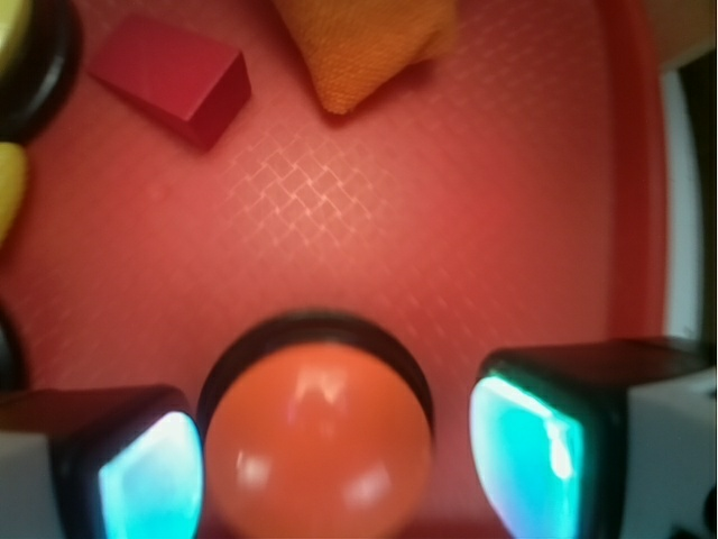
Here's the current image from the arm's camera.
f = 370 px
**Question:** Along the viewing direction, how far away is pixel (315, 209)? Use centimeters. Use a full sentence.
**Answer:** Pixel (315, 209) has a depth from the camera of 14.4 centimeters.

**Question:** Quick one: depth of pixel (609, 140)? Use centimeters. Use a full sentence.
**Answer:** In camera coordinates, pixel (609, 140) has a depth of 15.8 centimeters.

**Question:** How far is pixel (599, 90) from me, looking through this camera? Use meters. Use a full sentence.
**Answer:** The distance from the camera to pixel (599, 90) is 0.158 meters.

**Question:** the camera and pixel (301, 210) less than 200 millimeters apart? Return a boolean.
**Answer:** True

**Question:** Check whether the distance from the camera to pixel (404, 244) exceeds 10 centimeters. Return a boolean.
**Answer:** True

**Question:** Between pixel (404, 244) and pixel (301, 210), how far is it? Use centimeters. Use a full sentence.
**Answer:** From pixel (301, 210) to pixel (404, 244) it is 4.3 centimeters.

